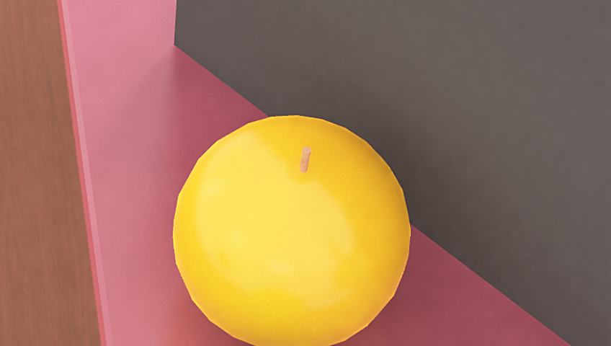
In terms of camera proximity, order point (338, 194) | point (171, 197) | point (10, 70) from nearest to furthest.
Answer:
point (338, 194) → point (171, 197) → point (10, 70)

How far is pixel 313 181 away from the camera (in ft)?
1.606

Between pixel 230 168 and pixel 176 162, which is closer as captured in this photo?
pixel 230 168

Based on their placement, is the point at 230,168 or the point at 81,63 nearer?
the point at 230,168

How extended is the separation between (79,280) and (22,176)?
14.3 cm

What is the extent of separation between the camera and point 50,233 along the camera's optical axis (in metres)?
1.634

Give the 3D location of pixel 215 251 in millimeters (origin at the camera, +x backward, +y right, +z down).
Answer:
(-490, -28, 24)

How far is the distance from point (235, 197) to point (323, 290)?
4.0 centimetres

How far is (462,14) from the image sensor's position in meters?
0.483

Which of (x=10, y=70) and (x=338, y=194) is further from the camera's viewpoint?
(x=10, y=70)

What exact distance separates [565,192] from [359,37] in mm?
86

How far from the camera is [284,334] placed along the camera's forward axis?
49.8cm

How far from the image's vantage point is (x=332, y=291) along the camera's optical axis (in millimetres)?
488

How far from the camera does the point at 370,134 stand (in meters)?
0.555

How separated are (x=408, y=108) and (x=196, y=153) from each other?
90 millimetres

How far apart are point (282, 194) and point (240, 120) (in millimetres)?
109

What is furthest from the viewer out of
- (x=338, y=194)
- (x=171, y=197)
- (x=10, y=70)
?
(x=10, y=70)

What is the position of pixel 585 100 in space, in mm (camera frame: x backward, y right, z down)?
(-469, 83, -21)

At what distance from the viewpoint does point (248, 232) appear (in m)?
0.485

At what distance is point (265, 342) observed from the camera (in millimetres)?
504

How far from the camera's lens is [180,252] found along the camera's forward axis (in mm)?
506

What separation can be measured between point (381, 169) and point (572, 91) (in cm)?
7.0

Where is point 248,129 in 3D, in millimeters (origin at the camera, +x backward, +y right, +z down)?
(-510, -18, -14)
